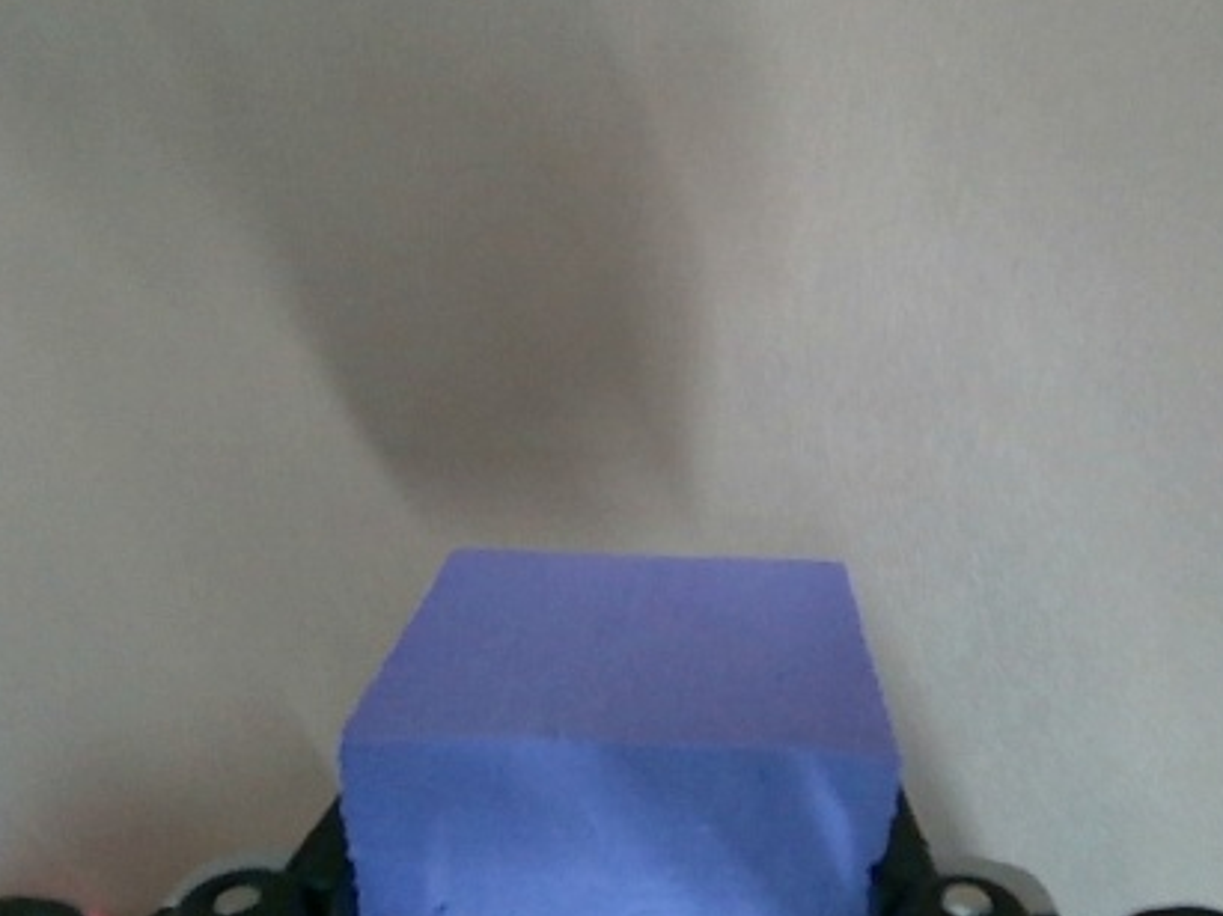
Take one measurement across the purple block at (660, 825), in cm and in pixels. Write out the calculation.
True span ≈ 5.7 cm
Endpoints: (349, 825), (888, 825)
Span in the image = 888 − 349 = 539 px
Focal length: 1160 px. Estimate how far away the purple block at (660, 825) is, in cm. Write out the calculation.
Depth = focal length × true span / span in the image = 1160 × 5.7 / 539 = 12.3 cm
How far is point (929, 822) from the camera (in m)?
0.29
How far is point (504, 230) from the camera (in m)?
0.23
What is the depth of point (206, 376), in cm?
24.4
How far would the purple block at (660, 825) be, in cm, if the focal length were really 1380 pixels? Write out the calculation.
Depth = focal length × true span / span in the image = 1380 × 5.7 / 539 = 14.6 cm
